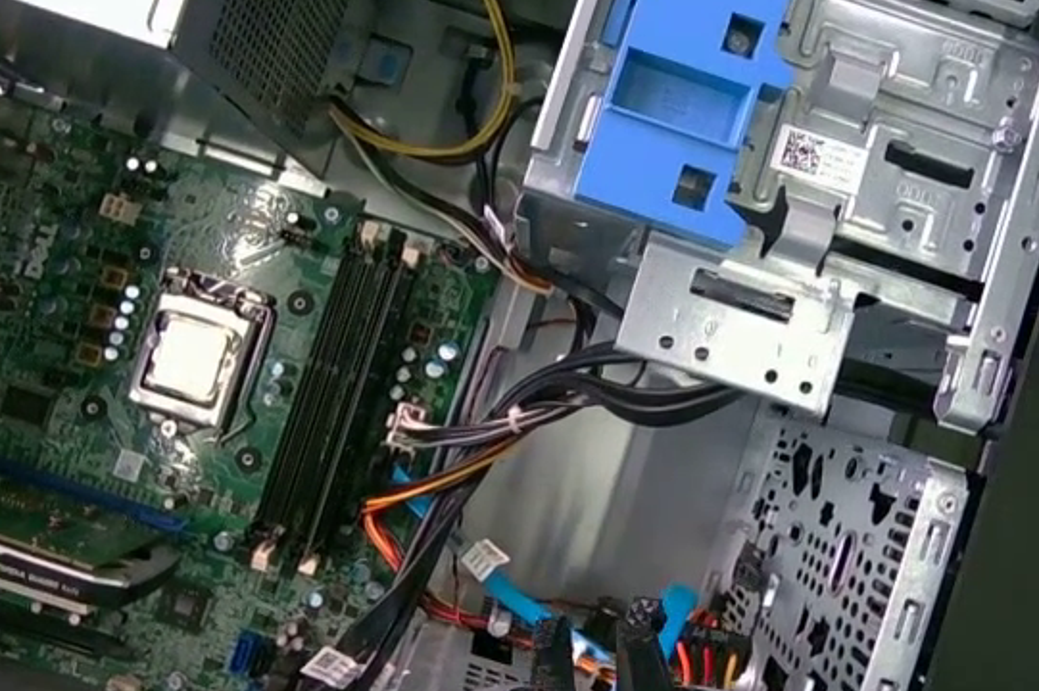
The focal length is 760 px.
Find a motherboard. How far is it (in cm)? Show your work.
Position in the image: (181, 342)
Edge pixels: (54, 671), (227, 168)
Apparent size = sqrt((227 - 54)^2 + (671 - 168)^2) = 532 px
Physical size ≈ 24.2 cm
Depth = focal length * physical size / apparent size = 760 * 24.2 / 532 = 34.6 cm
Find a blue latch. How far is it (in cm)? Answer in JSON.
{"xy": [698, 60], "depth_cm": 19.8}
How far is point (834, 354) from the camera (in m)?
0.207
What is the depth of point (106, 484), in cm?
34.4
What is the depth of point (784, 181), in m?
0.208
